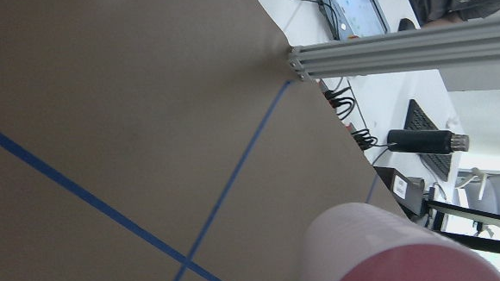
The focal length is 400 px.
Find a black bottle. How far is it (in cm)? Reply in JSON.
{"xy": [435, 142], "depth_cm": 114.8}
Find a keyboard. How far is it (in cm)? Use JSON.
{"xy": [418, 121], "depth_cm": 138.2}
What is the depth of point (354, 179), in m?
0.901
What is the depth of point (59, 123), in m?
0.437
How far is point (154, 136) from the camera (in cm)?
52.5
